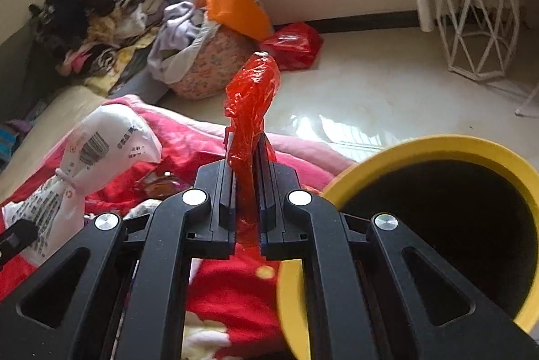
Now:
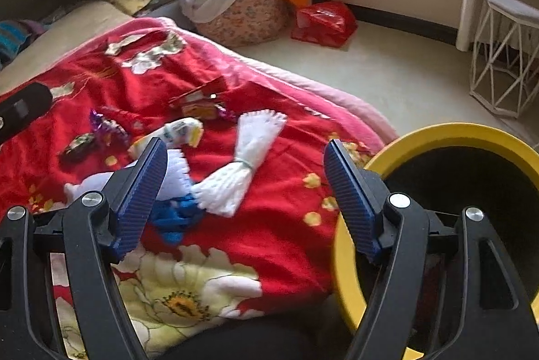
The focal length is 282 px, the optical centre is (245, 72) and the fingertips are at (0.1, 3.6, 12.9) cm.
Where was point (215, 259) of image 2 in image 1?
[188, 319]
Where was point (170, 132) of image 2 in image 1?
[135, 216]
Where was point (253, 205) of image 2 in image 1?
[212, 269]
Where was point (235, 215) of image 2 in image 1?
[196, 280]
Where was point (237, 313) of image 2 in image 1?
out of view
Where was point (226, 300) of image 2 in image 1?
[201, 352]
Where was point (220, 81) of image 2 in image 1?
[171, 159]
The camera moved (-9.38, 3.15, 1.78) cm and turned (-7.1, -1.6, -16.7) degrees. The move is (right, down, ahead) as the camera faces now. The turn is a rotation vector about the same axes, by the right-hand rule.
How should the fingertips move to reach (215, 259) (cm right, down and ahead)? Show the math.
Match in image 1: (188, 319)
Lens distortion: too large to triangulate
Estimated depth ≈ 22.1 cm
Right of the camera ≈ -2.8 cm
Down from the camera ≈ 17.5 cm
Offset = (right, down, depth) - fingertips = (-2.8, 17.5, 22.1) - (0.1, 3.6, 12.9) = (-2.9, 13.9, 9.2) cm
Would closing now pinch that exact spot? no
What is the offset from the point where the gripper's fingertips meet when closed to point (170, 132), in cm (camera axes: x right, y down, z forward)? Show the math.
Match in image 1: (135, 216)
Lens distortion: too large to triangulate
Estimated depth ≈ 33.6 cm
Right of the camera ≈ -9.3 cm
Down from the camera ≈ 7.4 cm
Offset = (right, down, depth) - fingertips = (-9.3, 7.4, 33.6) - (0.1, 3.6, 12.9) = (-9.4, 3.8, 20.7) cm
Would closing now pinch that exact spot? no
